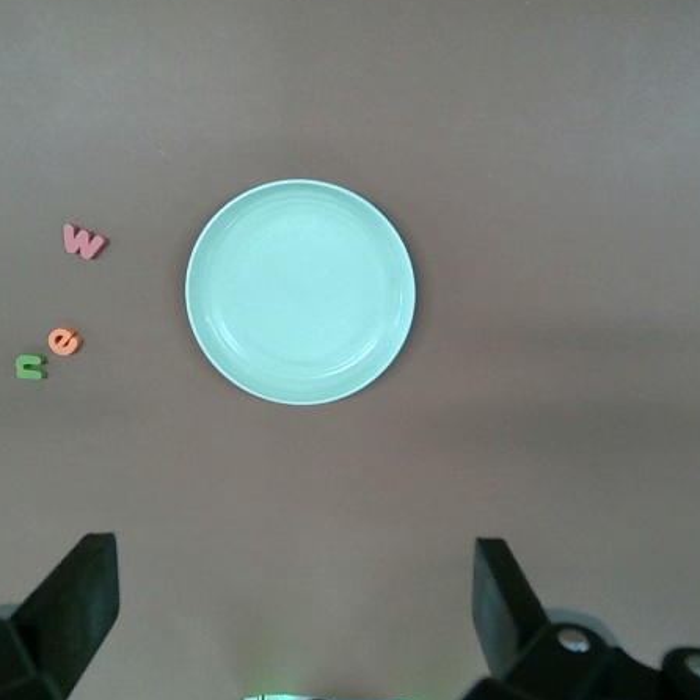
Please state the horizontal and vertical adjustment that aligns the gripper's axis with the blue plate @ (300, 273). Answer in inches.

left: 0.9 in, up: 2.6 in

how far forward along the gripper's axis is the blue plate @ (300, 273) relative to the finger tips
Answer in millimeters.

387 mm

